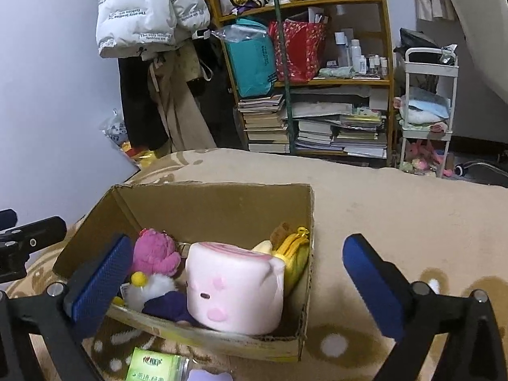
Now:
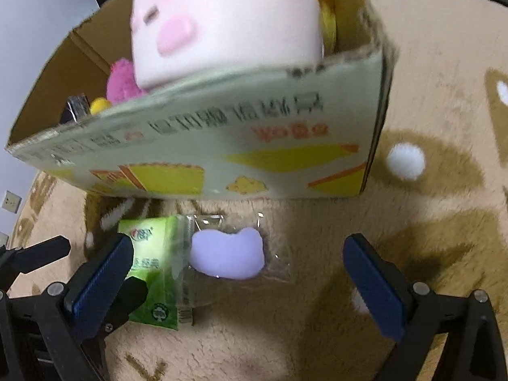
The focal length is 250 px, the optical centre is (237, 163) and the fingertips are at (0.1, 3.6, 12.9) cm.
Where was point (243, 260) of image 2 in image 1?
out of view
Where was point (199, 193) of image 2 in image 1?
[197, 346]
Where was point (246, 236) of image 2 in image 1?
[223, 377]
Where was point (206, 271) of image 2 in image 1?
out of view
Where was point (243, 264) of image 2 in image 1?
out of view
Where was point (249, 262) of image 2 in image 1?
out of view
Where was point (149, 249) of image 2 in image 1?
[158, 371]
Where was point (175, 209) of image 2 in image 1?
[174, 348]
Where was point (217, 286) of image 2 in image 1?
out of view
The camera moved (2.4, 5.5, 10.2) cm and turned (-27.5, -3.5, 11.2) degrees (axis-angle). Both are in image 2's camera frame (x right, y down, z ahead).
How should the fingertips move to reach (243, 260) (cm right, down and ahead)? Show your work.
Same point in image 1: out of view, so can't triangulate
Depth by eye: about 13.2 cm
Right of the camera: about 0.3 cm
Down from the camera: about 5.4 cm
From the fingertips = (right, down, depth) - fingertips = (0.3, 5.4, 13.2) - (0.1, 3.6, 12.9) = (0.2, 1.8, 0.3) cm
Would the fingertips close on that exact spot? maybe
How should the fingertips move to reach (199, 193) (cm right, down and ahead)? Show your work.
Same point in image 1: (197, 346)
Lens distortion: large, but it has little effect on this depth
Without the rotation = (197, 346) rotated by (27.5, 3.5, -11.2) degrees = (238, 203)
Disparity in x = 238 - 199 = 39 px
Pixels from centre = 238 - 237 = 1 px
Depth = (focal length * move right - pixels from centre * move ahead) / disparity = (250 * 2.4 - 1 * 10.2) / 39 = (600 - 10.2) / 39 = 589.8 / 39 = 15.1 cm
Right of the camera = (x - centre x) * depth / focal length = (199 - 237) * 15.1 / 250 = -2.3 cm
Down from the camera = (y - centre y) * depth / focal length = (193 - 163) * 15.1 / 250 = 1.8 cm
From the fingertips = (right, down, depth) - fingertips = (-2.3, 1.8, 15.1) - (0.1, 3.6, 12.9) = (-2.4, -1.8, 2.2) cm
Would the fingertips close on that exact spot? no
